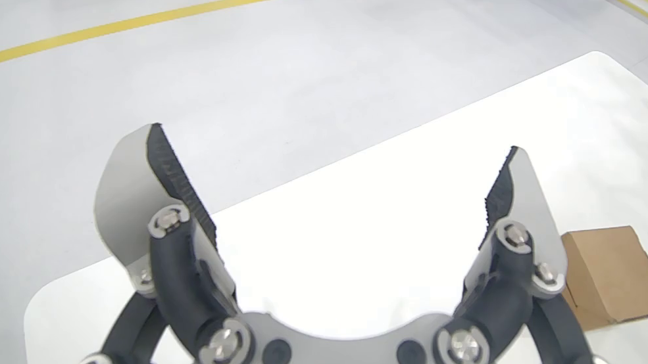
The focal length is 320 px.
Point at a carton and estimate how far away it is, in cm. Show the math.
Pixel: (616, 278)
Endpoints: (604, 229), (624, 322)
Size in pixels = √((624 − 604)² + (322 − 229)²) = 95 px
Physical size ≈ 8.3 cm
Depth = focal length × physical size ÷ size in pixels = 320 × 8.3 ÷ 95 = 28.0 cm
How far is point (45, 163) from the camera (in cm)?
101.3
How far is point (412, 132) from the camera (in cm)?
44.8
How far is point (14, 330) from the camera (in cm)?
70.4
